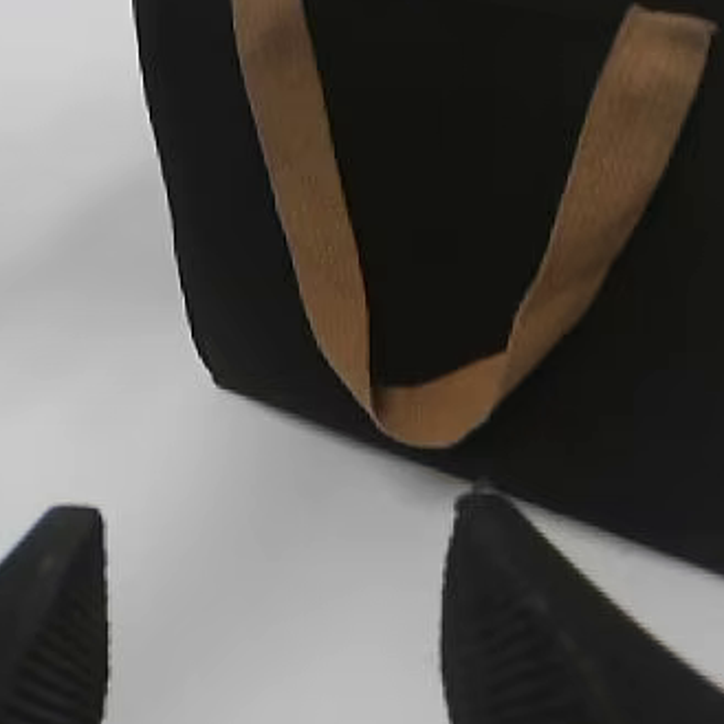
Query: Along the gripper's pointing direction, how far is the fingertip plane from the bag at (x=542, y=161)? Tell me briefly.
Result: The axial distance from the jaws to the bag at (x=542, y=161) is 20.9cm.
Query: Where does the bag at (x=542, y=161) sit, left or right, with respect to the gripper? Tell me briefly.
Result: To reach the bag at (x=542, y=161), the hand has to go right.
